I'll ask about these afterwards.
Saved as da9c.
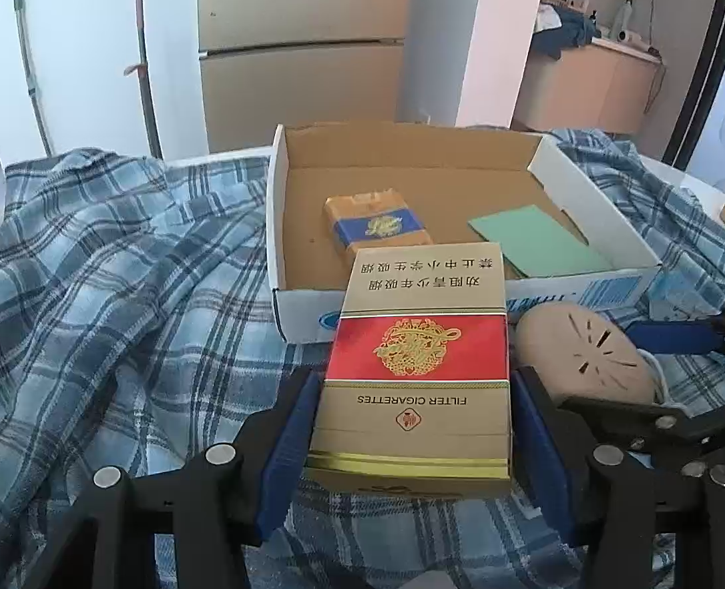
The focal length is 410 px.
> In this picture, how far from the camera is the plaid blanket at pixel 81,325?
179 mm
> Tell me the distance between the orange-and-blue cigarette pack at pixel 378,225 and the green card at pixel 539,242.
121 mm
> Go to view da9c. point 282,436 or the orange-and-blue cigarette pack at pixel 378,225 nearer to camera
point 282,436
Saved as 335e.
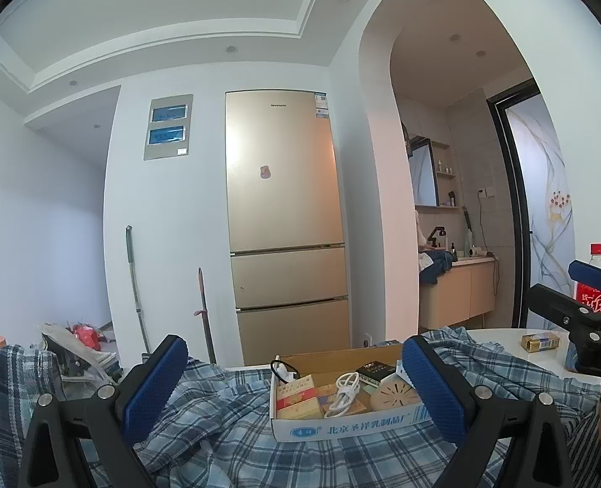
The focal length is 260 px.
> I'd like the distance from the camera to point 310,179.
1184 mm
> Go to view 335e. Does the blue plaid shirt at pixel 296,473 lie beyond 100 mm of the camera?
yes
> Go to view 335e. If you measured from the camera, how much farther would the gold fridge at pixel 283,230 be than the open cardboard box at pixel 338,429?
908 mm
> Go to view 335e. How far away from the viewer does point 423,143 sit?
1950 mm
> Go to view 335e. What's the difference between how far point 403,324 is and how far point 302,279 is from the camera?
204 mm
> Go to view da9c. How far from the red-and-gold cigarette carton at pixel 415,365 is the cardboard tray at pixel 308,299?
80 mm
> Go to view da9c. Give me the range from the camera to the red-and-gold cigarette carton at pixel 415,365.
118 mm
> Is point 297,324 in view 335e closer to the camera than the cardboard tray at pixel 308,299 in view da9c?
no
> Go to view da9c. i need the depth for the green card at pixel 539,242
278 mm
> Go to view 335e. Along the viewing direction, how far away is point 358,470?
183 mm
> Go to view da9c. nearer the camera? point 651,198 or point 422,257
point 422,257
